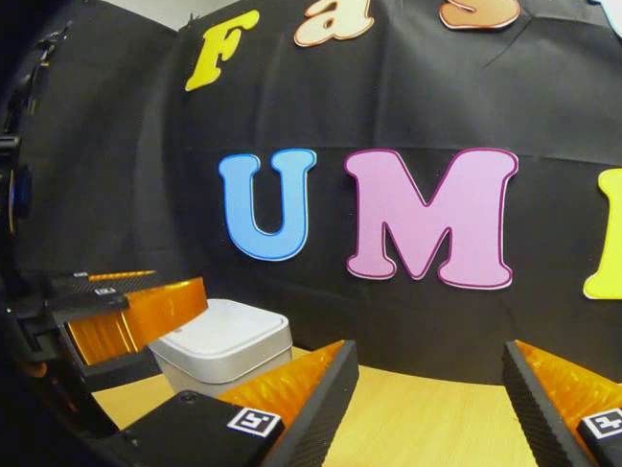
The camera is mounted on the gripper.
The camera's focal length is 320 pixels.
camera proximity the bin at 221,342 vs the black cloth wall at 475,91 ... The bin.
more remote of the surface at 516,260 and the surface at 353,408 ... The surface at 353,408.
further back: the surface at 267,63 or the surface at 483,234 ... The surface at 267,63.
camera depth of the surface at 589,327 ... 426 mm.
Euclidean distance the black cloth wall at 475,91 to the surface at 589,327 ... 653 mm.
the surface at 347,125 depth (from camera) ... 669 mm.
